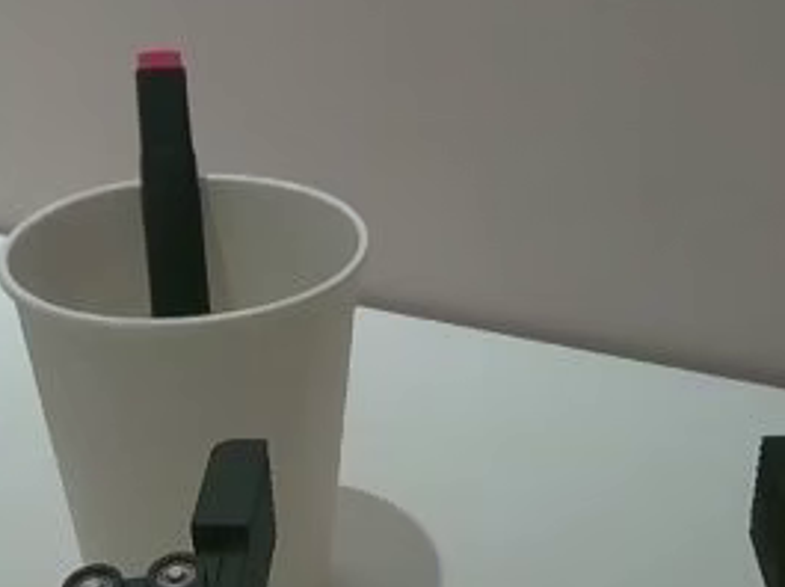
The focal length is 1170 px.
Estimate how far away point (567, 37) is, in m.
0.430
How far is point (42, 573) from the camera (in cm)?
33.8
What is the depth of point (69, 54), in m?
0.517
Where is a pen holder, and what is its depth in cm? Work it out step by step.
Pixel: (199, 375)
Endpoints: (40, 398), (341, 432)
Size in pixels = √((341 - 40)² + (432 - 398)²) = 303 px
True size ≈ 7.0 cm
Depth = focal length × true size / size in pixels = 1170 × 7.0 / 303 = 27.0 cm
